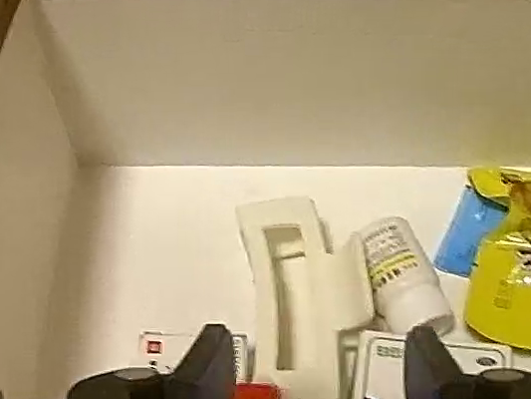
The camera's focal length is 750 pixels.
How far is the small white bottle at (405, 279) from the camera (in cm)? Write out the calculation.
Physical size ~ 2.7 cm
Edges: (370, 295), (433, 267)
Size in pixels = sqrt((433 - 370)**2 + (295 - 267)**2) = 69 px
Distance from the camera = focal length * physical size / size in pixels = 750 * 2.7 / 69 = 29.3 cm
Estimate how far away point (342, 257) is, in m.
0.283
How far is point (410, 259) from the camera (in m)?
0.285
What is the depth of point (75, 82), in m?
0.288
